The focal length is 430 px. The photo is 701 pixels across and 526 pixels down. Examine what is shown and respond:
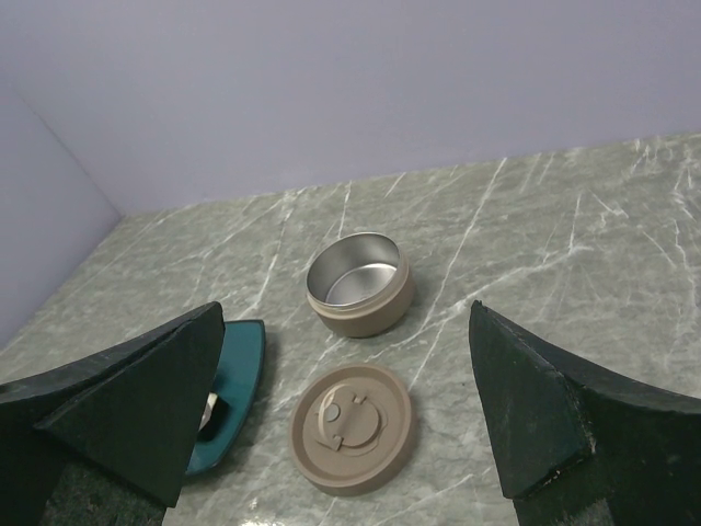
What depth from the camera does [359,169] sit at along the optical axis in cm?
69.7

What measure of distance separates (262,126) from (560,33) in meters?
0.439

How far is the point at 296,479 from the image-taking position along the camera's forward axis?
1.222ft

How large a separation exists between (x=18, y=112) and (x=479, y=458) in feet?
3.092

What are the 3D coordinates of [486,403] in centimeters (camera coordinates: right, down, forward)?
(3.8, 4.2, 12.7)

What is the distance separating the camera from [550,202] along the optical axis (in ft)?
1.697

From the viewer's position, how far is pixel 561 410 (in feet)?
0.261

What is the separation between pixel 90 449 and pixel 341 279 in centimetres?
44.3

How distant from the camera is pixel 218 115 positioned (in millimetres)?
700

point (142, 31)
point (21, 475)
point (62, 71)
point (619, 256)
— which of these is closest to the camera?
point (21, 475)

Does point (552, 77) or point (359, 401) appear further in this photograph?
point (552, 77)

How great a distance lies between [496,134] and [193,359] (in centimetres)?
56.8

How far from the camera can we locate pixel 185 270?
681 mm

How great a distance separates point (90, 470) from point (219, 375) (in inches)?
16.64

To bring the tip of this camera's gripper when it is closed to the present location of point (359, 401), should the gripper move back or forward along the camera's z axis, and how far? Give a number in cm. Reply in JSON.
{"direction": "forward", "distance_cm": 23.8}

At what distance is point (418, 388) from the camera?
1.301 feet

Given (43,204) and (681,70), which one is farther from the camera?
(43,204)

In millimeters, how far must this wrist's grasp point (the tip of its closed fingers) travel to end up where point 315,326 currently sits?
356

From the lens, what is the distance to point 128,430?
90 mm

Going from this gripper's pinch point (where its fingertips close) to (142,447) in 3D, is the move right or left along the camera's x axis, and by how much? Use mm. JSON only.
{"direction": "left", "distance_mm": 43}

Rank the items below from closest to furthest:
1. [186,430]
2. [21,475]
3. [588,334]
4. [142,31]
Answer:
[21,475] → [186,430] → [588,334] → [142,31]

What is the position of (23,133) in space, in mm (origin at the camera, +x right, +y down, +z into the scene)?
(-616, -234, 783)

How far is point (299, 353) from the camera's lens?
1.561ft

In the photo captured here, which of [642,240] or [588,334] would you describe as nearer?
[588,334]

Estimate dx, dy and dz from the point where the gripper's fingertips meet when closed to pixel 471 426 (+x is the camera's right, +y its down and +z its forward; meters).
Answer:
(0.099, 0.119, 0.206)

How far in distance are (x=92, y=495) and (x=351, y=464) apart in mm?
305

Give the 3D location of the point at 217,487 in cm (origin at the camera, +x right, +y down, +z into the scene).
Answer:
(-12.9, 20.7, 39.1)
